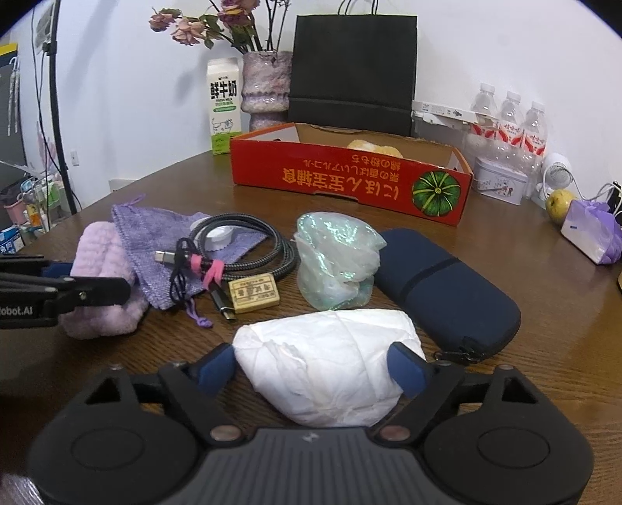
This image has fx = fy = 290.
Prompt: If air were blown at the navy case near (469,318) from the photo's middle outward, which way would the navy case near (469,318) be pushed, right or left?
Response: right

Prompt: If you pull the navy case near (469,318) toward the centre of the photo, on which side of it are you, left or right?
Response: left

